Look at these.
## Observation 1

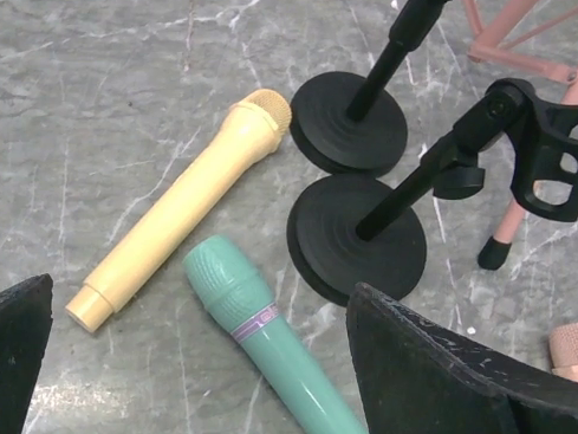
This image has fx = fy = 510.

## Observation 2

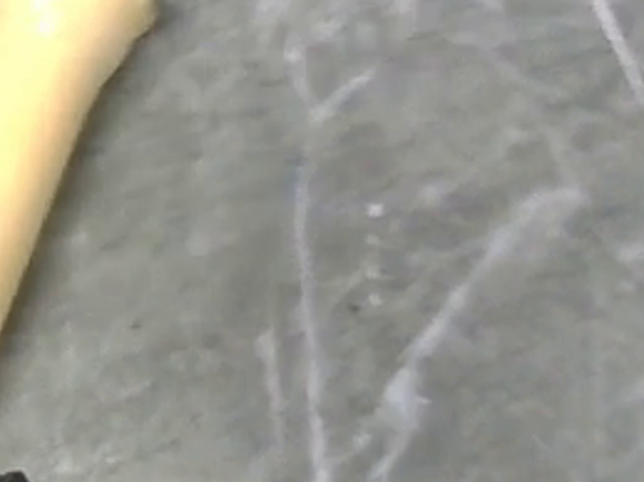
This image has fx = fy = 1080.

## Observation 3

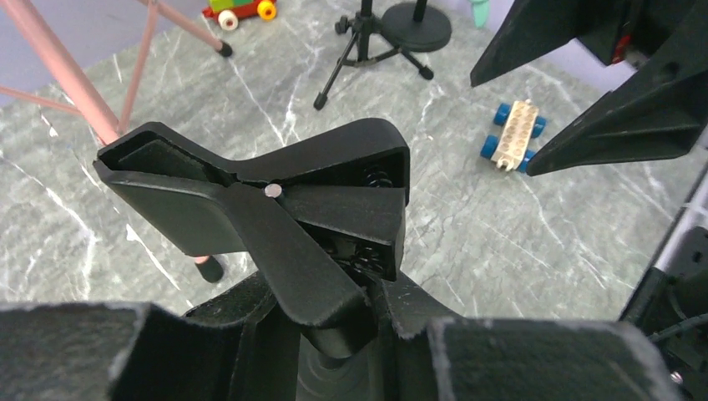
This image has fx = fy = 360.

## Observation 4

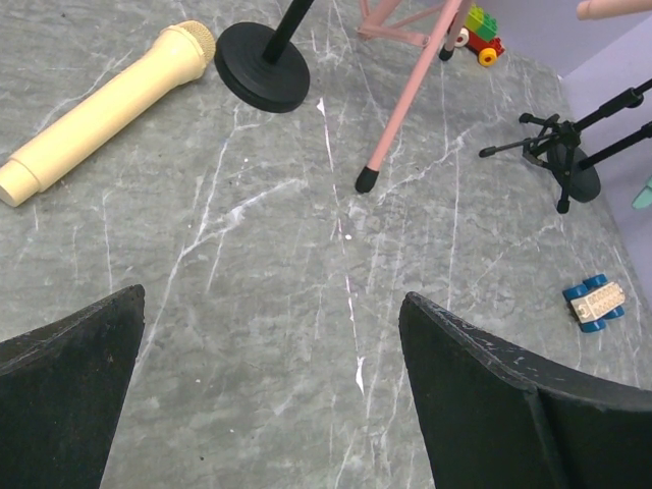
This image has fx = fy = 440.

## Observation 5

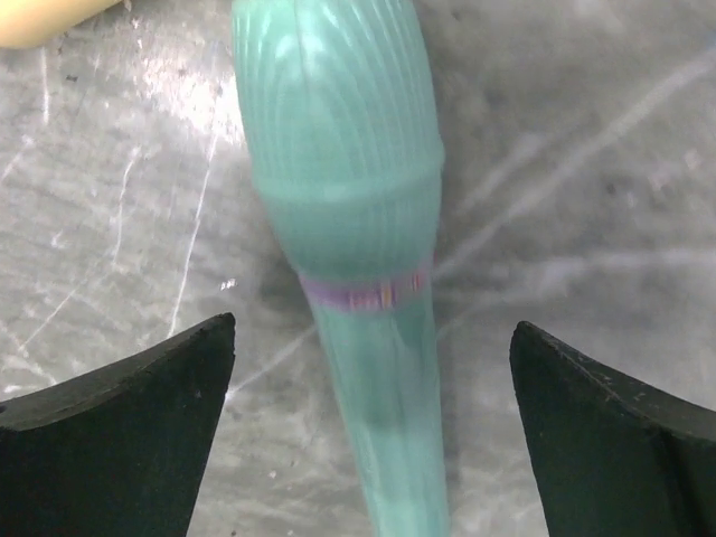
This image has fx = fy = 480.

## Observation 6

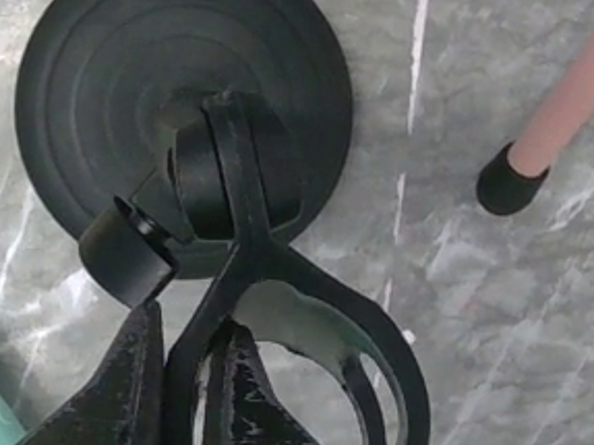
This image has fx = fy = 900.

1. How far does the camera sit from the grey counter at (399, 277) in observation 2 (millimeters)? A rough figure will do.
Looks like 339 mm.
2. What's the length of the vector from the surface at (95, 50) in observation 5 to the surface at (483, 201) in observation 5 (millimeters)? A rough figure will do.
About 114 mm.
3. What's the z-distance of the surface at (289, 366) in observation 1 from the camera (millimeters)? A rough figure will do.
I'd say 330 mm.
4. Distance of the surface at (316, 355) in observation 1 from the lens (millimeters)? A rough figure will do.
It's about 374 mm away.
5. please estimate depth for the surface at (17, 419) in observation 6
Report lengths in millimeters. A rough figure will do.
Close to 311 mm.
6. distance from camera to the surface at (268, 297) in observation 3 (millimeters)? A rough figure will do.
The depth is 84 mm.
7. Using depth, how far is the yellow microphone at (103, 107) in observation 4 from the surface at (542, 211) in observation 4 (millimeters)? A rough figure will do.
About 615 mm.
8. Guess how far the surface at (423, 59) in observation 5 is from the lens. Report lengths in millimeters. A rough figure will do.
100 mm, roughly.
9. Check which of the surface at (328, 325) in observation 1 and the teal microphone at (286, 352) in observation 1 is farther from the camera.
It's the surface at (328, 325) in observation 1.
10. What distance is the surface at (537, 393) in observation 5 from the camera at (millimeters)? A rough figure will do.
118 mm or so.
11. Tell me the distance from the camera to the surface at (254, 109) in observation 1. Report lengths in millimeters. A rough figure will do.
Depth: 396 mm.
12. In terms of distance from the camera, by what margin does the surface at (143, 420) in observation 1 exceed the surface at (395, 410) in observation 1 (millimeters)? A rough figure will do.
by 205 mm
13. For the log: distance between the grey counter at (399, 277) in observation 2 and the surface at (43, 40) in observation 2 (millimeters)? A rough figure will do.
That's roughly 124 mm.
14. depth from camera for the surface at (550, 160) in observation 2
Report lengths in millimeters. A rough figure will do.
About 357 mm.
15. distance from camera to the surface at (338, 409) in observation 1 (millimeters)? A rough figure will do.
331 mm from the camera.
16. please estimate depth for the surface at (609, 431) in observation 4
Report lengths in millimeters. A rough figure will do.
I'd say 55 mm.
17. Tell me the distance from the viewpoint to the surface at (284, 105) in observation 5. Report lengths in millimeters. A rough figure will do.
Around 93 mm.
